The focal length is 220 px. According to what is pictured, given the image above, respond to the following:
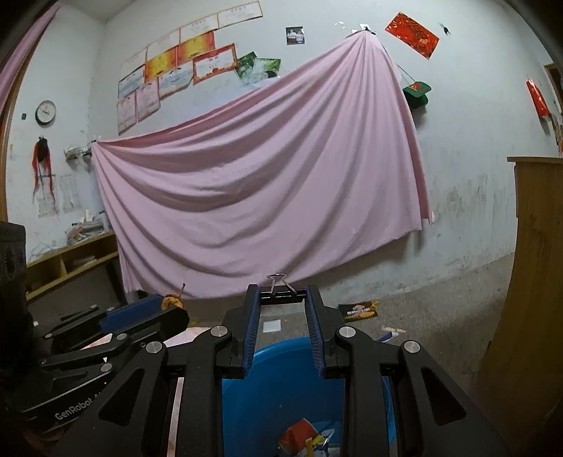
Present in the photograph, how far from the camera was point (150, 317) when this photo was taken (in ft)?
0.35

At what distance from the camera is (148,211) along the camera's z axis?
1052mm

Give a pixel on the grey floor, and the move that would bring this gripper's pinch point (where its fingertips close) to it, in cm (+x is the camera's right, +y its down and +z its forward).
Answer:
(439,316), offset (77.0, 35.7, 64.5)

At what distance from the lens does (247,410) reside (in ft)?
0.91

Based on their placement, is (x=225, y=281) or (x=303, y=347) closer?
(x=303, y=347)

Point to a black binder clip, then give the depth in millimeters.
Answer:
(281, 293), 119 millimeters

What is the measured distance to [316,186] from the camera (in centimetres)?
95.5

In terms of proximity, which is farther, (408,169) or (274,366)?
(408,169)

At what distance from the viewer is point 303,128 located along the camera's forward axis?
35.61 inches

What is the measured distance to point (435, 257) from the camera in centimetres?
99.7

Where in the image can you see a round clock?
(46,112)

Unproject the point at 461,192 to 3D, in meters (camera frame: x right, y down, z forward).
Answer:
(1.042, -0.240, 0.891)

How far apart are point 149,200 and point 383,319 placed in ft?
4.58

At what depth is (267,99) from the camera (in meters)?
0.89

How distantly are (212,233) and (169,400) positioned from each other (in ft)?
3.44

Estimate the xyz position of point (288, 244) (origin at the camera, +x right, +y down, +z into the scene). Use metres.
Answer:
(0.041, 0.043, 1.003)

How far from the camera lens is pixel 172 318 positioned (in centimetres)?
11.6

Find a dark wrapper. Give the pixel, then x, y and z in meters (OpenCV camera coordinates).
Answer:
(359, 310), at (0.424, 0.403, 1.042)

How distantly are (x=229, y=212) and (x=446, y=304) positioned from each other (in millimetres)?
1220

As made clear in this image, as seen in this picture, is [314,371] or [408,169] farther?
[408,169]

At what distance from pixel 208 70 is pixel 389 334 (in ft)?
5.35
